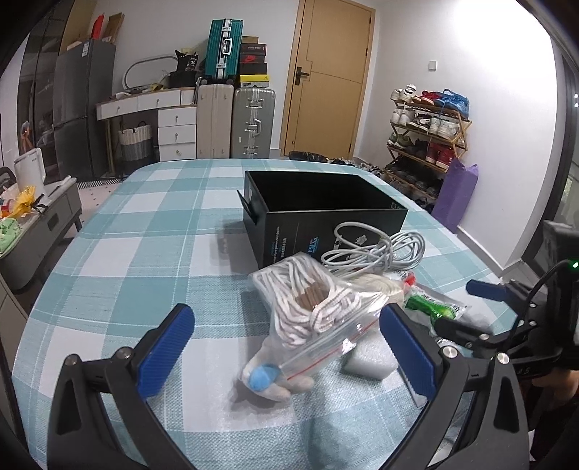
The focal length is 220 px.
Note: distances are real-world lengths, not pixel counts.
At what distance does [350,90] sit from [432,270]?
8.463 ft

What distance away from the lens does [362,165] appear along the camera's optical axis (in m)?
2.027

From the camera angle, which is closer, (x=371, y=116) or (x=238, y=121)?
(x=238, y=121)

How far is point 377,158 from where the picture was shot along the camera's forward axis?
221.0 centimetres

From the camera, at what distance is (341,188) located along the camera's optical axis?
0.332 m

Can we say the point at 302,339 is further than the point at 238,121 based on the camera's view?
No

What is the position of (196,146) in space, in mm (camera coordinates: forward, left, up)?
(1679, 789, 810)

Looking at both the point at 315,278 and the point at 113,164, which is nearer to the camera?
the point at 315,278

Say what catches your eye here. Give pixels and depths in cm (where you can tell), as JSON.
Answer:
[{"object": "coiled white cable", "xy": [376, 250]}, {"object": "low cabinet", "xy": [33, 221]}, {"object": "purple bag", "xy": [456, 195], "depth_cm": 108.5}, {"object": "door", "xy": [326, 80], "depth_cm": 195.3}, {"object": "open black box", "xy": [326, 213], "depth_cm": 20.3}, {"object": "table", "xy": [145, 253], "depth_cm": 22.4}]

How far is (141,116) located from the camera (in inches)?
62.87

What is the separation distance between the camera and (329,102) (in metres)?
2.124

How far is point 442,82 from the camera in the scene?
1128mm

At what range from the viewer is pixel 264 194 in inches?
11.67

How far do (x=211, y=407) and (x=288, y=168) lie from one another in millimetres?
536

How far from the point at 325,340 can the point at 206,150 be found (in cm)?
195.4

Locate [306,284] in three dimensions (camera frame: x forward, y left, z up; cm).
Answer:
(15.6, -1.3, -3.1)

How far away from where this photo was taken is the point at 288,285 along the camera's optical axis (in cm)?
16.1

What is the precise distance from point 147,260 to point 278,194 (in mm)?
191
